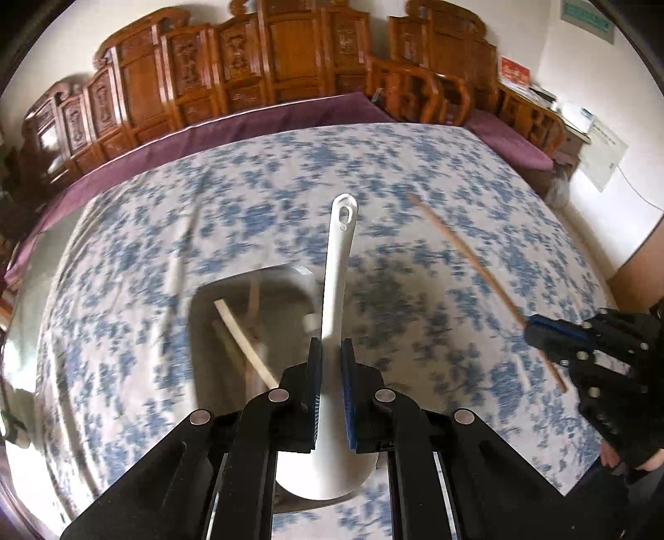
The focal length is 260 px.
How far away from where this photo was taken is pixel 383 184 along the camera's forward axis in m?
0.390

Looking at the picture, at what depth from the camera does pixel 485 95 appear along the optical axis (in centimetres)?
97.9

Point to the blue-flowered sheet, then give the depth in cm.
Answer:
(436, 175), 41.5 cm

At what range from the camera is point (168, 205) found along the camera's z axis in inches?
14.74

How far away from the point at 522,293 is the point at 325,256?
279mm

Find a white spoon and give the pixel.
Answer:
(337, 291)

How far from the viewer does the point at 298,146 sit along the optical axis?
0.461 meters

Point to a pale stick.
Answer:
(245, 345)

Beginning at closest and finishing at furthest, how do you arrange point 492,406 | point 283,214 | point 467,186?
point 492,406 → point 283,214 → point 467,186

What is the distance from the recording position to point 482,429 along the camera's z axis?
0.057 m

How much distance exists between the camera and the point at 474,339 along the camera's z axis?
0.825ft

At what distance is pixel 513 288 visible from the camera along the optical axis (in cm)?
28.7

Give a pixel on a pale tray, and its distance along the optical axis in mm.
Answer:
(199, 332), 221 mm

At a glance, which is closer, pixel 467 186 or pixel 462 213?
pixel 462 213

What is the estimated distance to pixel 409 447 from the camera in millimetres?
56

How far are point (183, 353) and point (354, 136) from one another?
0.510 meters

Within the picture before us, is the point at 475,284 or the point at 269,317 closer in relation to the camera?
the point at 269,317

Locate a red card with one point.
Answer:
(515, 75)

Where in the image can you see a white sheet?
(602, 154)

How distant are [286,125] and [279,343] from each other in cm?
79.7

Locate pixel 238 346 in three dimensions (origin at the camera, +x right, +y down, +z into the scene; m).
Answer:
(-0.096, 0.065, 0.245)

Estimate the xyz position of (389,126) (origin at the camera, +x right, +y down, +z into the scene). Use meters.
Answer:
(0.138, -0.376, 0.523)

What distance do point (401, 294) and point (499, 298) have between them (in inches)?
5.38
